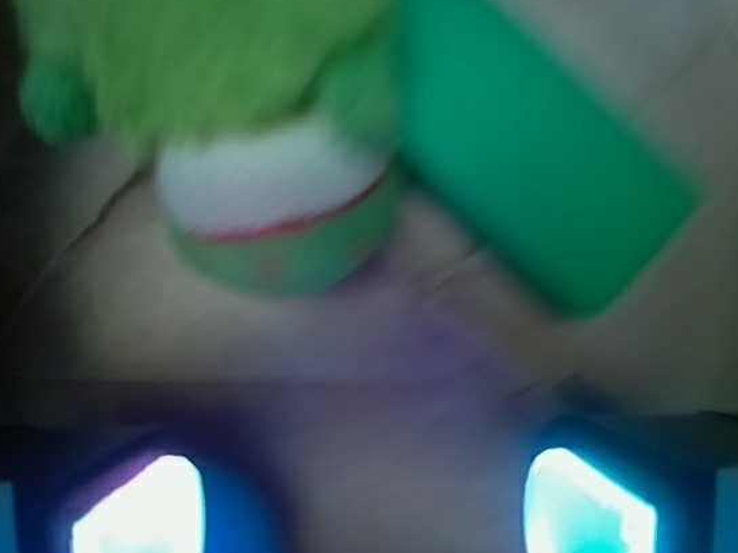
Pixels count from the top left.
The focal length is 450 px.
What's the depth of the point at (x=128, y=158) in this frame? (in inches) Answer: Approx. 3.3 in
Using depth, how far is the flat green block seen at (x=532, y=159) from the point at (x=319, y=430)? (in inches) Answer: Approx. 2.5 in
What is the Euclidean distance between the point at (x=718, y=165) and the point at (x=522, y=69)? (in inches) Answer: Approx. 1.9 in
